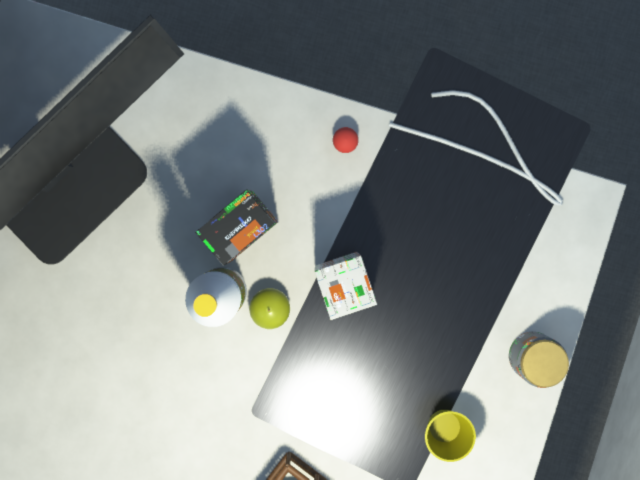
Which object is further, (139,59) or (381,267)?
(381,267)

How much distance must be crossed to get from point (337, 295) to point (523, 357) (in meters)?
0.295

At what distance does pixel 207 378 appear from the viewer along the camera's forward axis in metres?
1.970

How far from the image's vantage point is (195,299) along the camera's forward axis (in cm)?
166.6

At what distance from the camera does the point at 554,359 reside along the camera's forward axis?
185.4 cm

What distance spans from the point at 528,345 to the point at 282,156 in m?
0.471

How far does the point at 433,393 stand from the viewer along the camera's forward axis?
1.970m

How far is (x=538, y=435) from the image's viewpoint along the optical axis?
1972 mm

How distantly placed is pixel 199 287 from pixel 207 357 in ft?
0.819

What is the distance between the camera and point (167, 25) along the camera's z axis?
2.571 metres

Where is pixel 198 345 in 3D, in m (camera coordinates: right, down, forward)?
(-0.188, 0.163, 1.969)

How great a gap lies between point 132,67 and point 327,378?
1.985ft

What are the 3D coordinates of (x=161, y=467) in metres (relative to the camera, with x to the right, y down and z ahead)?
(-0.246, 0.353, 1.973)

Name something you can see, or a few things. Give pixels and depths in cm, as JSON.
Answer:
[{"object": "box", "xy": [236, 227], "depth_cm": 178.2}]

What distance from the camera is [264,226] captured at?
178.2 cm

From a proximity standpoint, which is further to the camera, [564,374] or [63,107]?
[564,374]

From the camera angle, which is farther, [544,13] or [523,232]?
[544,13]

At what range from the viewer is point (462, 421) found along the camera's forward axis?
6.345 feet
